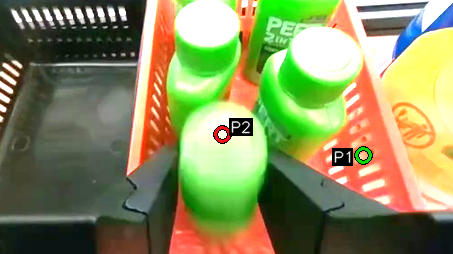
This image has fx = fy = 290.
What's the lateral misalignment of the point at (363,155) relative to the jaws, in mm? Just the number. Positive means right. +70
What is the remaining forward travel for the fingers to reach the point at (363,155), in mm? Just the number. 20
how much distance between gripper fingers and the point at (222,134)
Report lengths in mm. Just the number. 23
